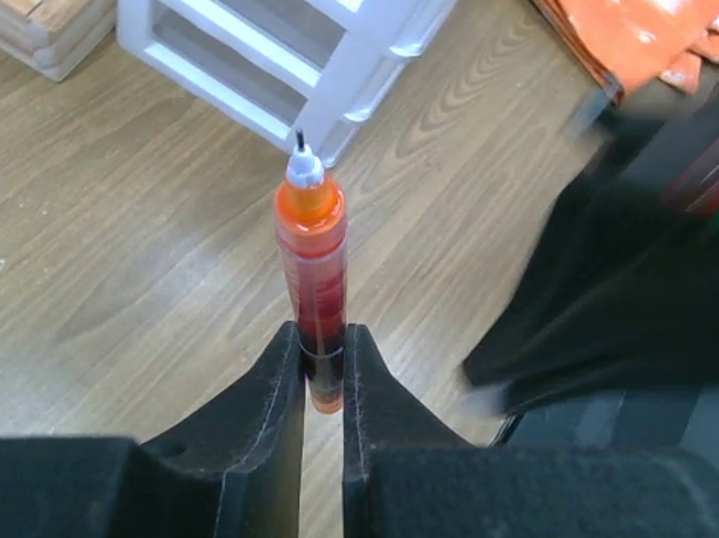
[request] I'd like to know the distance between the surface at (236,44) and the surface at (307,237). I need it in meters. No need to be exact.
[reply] 0.30 m
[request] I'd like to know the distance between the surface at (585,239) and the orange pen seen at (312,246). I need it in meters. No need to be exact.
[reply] 0.11 m
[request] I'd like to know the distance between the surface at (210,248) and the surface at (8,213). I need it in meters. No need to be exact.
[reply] 0.12 m
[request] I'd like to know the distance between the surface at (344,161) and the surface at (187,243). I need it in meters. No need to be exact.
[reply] 0.13 m
